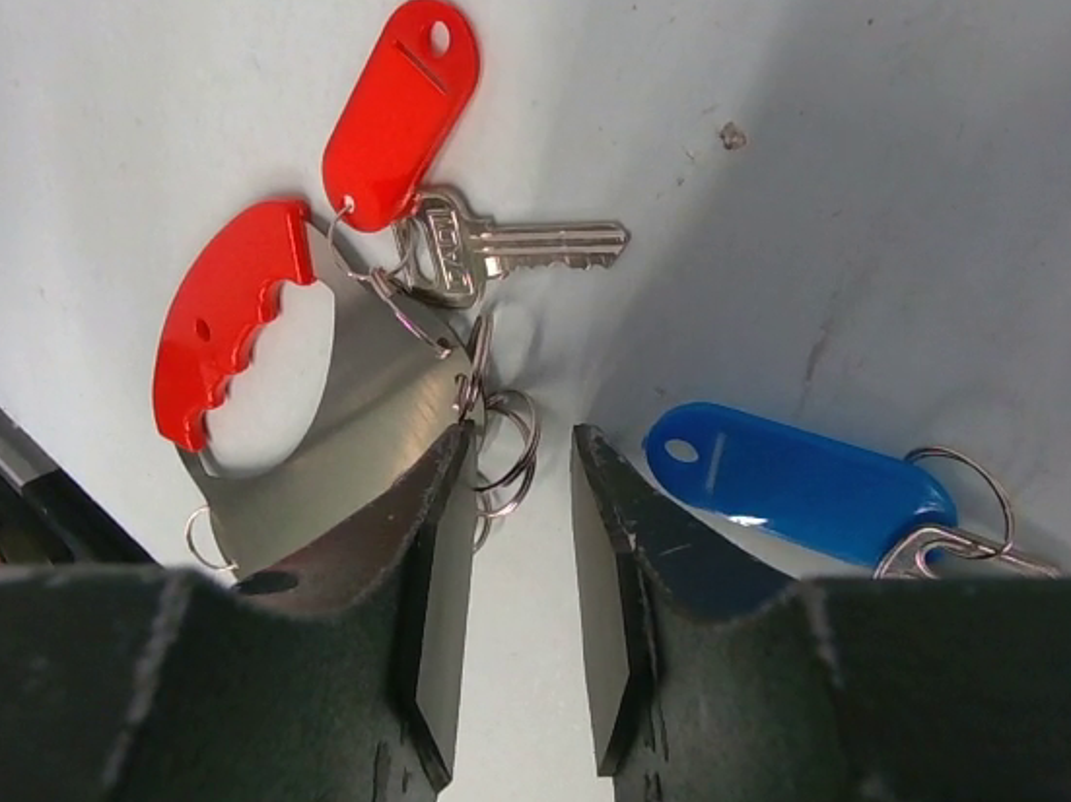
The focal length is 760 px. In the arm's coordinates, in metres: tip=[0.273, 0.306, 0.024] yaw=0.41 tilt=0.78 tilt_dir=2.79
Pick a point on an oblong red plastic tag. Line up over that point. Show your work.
Oblong red plastic tag: at (418, 76)
Spot straight below the gripper: (546, 422)
Error right in the picture ≈ -0.023 m
Error up in the picture ≈ 0.067 m
Picture right, in the arm's axes = (cos(yaw), sin(yaw)) = (cos(0.41), sin(0.41)) = (0.917, 0.399)
Picture up, in the arm's axes = (-sin(yaw), cos(yaw)) = (-0.399, 0.917)
Move = error right × picture right + error up × picture up = -0.023 × (0.917, 0.399) + 0.067 × (-0.399, 0.917) = (-0.048, 0.052) m
Target = tip + move = (0.273, 0.306) + (-0.048, 0.052) = (0.225, 0.358) m
Distance to move = √((-0.048)² + 0.052²) = 0.071 m
Already lined up (within 0.02 m)? 0.071 ≥ 0.02, so no
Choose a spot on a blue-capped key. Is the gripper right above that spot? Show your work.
Blue-capped key: at (825, 494)
Spot straight below the gripper: (546, 422)
Error right in the picture ≈ 0.057 m
Error up in the picture ≈ 0.006 m (measured in the arm's xy plane; from this camera angle, the point appears below the landing spot)
Picture right, in the arm's axes = (cos(yaw), sin(yaw)) = (cos(0.41), sin(0.41)) = (0.917, 0.399)
Picture up, in the arm's axes = (-sin(yaw), cos(yaw)) = (-0.399, 0.917)
Move = error right × picture right + error up × picture up = 0.057 × (0.917, 0.399) + 0.006 × (-0.399, 0.917) = (0.050, 0.028) m
Target = tip + move = (0.273, 0.306) + (0.050, 0.028) = (0.323, 0.334) m
Distance to move = √(0.050² + 0.028²) = 0.057 m
Lined up (within 0.02 m)? 0.057 ≥ 0.02, so no
